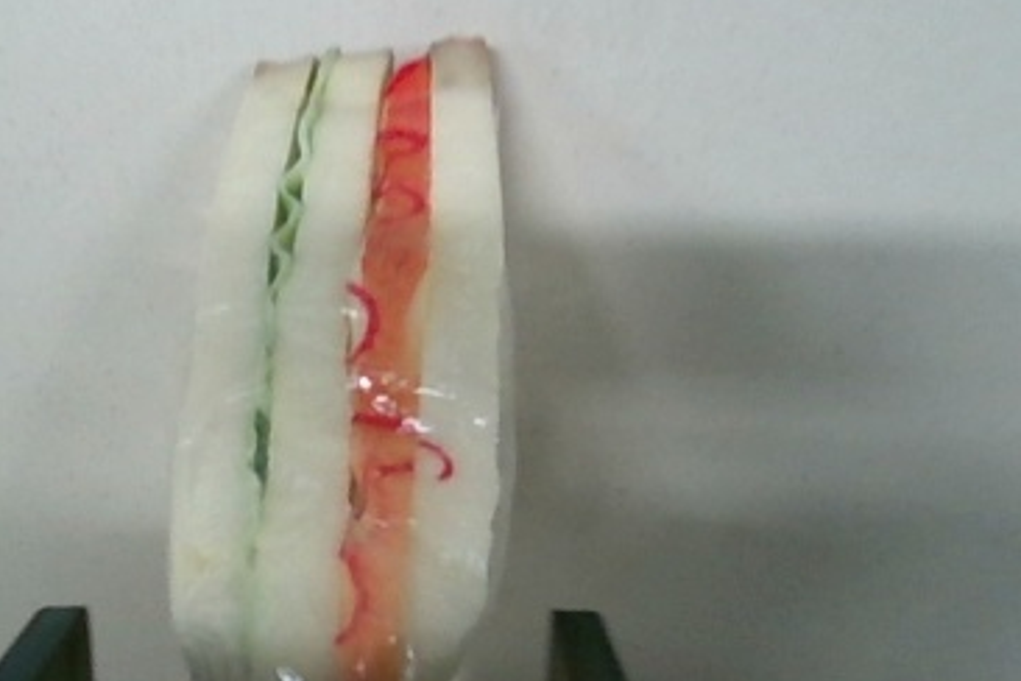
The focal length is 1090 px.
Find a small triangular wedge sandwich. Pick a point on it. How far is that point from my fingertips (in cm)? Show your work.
Where the fingertips would meet: at (326, 648), depth ≈ 16.3 cm
Small triangular wedge sandwich: at (347, 484), depth ≈ 14.5 cm
Ahead = object depth − fingertip depth = 14.5 − 16.3 = -1.8 cm
Right of the fingertips ≈ 0.4 cm
Down from the fingertips ≈ -2.8 cm
Straight-line distance = √(ahead² + right² + down²) = √((-1.8)² + 0.4² + (-2.8)²) = 3.4 cm
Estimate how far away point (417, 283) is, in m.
0.160
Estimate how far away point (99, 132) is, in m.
0.220
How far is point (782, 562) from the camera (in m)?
0.226
